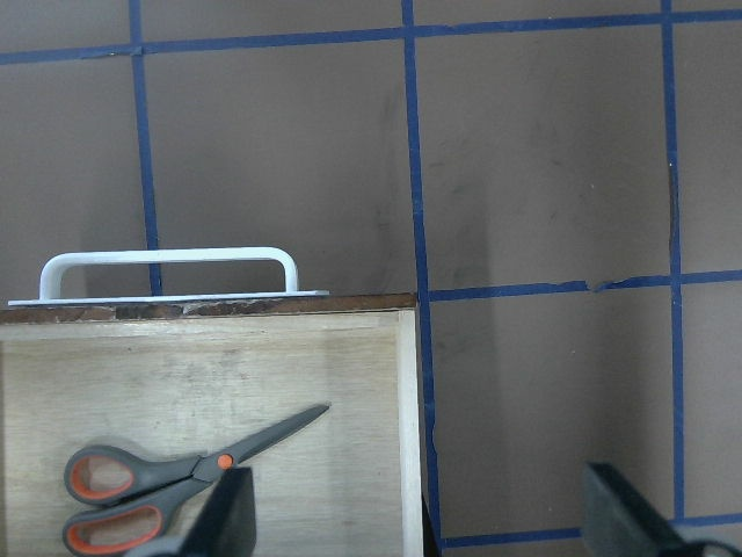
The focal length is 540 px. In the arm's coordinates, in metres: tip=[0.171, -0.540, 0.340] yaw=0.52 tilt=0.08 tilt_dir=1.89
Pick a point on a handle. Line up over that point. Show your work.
Handle: pixel (104, 475)
Going straight down, the gripper lands at: (386, 355)
Error right in the image ≈ -0.202 m
Error up in the image ≈ -0.080 m
Image right, in the arm's axes = (cos(yaw), sin(yaw)) = (cos(0.52), sin(0.52)) = (0.868, 0.497)
Image up, in the arm's axes = (-sin(yaw), cos(yaw)) = (-0.497, 0.868)
Move = error right × image right + error up × image up = -0.202 × (0.868, 0.497) + (-0.080) × (-0.497, 0.868) = (-0.136, -0.170) m
Target = tip + move = (0.171, -0.540) + (-0.136, -0.170) = (0.035, -0.710) m
Length of the move = √((-0.136)² + (-0.170)²) = 0.218 m
Lined up before the move (within 0.02 m)? 0.218 ≥ 0.02, so no
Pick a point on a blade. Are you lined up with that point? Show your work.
Blade: pixel (256, 443)
Going straight down, the gripper lands at: (386, 355)
Error right in the image ≈ -0.093 m
Error up in the image ≈ -0.060 m
Image right, in the arm's axes = (cos(yaw), sin(yaw)) = (cos(0.52), sin(0.52)) = (0.868, 0.497)
Image up, in the arm's axes = (-sin(yaw), cos(yaw)) = (-0.497, 0.868)
Move = error right × image right + error up × image up = -0.093 × (0.868, 0.497) + (-0.060) × (-0.497, 0.868) = (-0.051, -0.098) m
Target = tip + move = (0.171, -0.540) + (-0.051, -0.098) = (0.120, -0.638) m
Length of the move = √((-0.051)² + (-0.098)²) = 0.110 m
Lined up (within 0.02 m)? 0.110 ≥ 0.02, so no
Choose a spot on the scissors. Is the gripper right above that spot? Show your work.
Scissors: pixel (140, 493)
Going straight down, the gripper lands at: (386, 355)
Error right in the image ≈ -0.174 m
Error up in the image ≈ -0.091 m
Image right, in the arm's axes = (cos(yaw), sin(yaw)) = (cos(0.52), sin(0.52)) = (0.868, 0.497)
Image up, in the arm's axes = (-sin(yaw), cos(yaw)) = (-0.497, 0.868)
Move = error right × image right + error up × image up = -0.174 × (0.868, 0.497) + (-0.091) × (-0.497, 0.868) = (-0.106, -0.165) m
Target = tip + move = (0.171, -0.540) + (-0.106, -0.165) = (0.065, -0.705) m
Length of the move = √((-0.106)² + (-0.165)²) = 0.196 m
Lined up (within 0.02 m)? 0.196 ≥ 0.02, so no
